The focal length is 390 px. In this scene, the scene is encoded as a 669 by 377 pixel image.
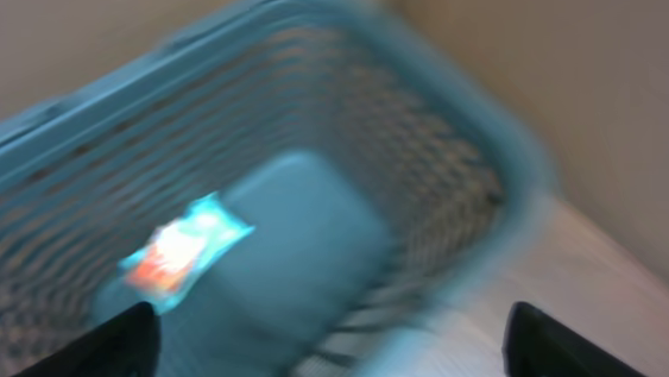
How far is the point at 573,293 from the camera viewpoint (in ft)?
1.850

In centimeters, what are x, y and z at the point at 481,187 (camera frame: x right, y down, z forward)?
(12.6, -0.1, 33.4)

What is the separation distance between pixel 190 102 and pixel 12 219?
0.574ft

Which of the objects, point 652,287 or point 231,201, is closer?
point 231,201

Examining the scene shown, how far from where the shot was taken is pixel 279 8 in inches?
13.51

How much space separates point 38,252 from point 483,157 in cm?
41.0

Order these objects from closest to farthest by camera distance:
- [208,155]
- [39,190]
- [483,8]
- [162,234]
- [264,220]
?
1. [39,190]
2. [208,155]
3. [162,234]
4. [264,220]
5. [483,8]

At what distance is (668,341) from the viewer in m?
0.548

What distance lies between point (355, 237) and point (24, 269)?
14.31 inches

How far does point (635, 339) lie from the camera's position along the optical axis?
1.787ft

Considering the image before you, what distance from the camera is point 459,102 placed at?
0.325m

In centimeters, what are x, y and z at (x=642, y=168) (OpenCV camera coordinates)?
(41.0, -2.7, 51.7)

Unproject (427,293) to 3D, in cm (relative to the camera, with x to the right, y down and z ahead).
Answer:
(6.6, 7.5, 27.8)

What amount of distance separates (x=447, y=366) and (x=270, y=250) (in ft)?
0.905

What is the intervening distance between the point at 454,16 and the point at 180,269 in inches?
21.43

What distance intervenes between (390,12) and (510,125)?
1.540ft

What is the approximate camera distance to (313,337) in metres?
0.465

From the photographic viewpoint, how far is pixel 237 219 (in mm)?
518

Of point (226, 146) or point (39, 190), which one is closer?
point (39, 190)

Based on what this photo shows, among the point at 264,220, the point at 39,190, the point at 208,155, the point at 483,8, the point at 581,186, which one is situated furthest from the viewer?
the point at 581,186

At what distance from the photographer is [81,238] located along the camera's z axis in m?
0.383

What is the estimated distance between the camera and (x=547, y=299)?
55.6 cm

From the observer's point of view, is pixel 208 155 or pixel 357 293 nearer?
pixel 208 155
